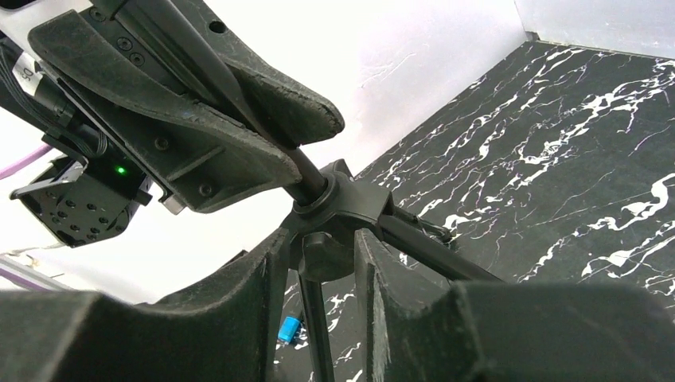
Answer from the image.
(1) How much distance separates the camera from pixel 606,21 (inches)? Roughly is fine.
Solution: Maybe 20 in.
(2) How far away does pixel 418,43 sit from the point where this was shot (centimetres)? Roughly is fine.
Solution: The depth is 64 cm.
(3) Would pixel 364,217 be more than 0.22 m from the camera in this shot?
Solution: no
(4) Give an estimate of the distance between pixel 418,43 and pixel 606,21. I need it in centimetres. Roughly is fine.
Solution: approx 28 cm
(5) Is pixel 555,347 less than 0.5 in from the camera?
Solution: no
